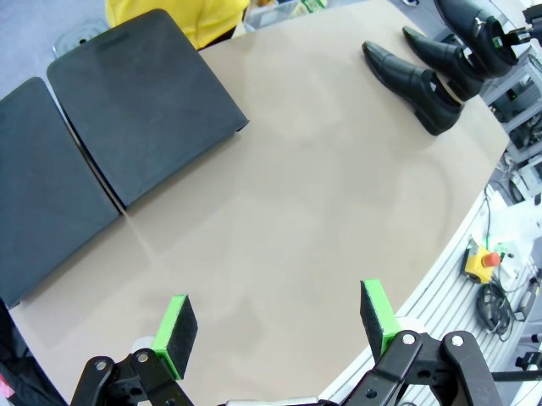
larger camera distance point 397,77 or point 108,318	point 397,77
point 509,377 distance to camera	42.7cm
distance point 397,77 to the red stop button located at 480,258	49.4cm
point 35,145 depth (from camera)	31.2cm
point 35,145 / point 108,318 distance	25.5cm
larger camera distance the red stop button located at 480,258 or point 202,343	the red stop button located at 480,258
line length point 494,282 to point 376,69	65.7cm
